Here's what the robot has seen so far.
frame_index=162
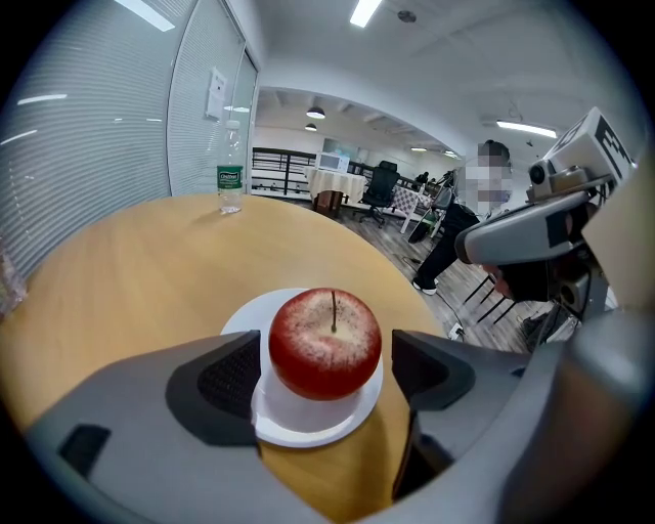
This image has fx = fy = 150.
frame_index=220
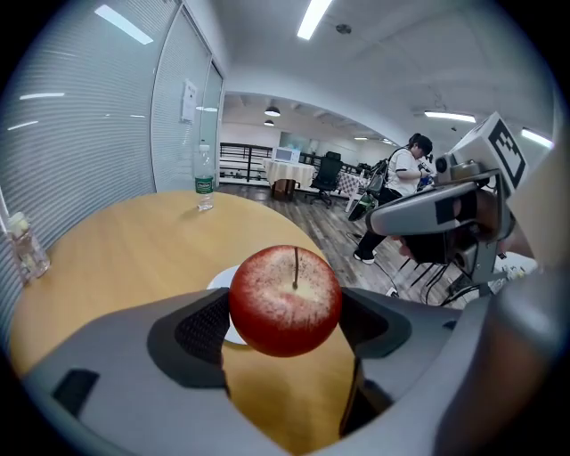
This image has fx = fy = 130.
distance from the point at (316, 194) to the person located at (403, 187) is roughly 238.9 cm
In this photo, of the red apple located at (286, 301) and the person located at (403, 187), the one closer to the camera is the red apple.
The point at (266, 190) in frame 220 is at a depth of 307.4 cm.
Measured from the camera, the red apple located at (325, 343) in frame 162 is 8.1 cm away.
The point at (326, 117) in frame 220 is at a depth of 341.8 cm.
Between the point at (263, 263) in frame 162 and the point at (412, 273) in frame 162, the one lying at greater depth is the point at (412, 273) in frame 162.
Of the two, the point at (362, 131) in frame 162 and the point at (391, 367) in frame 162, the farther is the point at (362, 131) in frame 162.
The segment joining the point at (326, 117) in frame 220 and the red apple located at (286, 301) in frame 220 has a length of 501.3 cm.
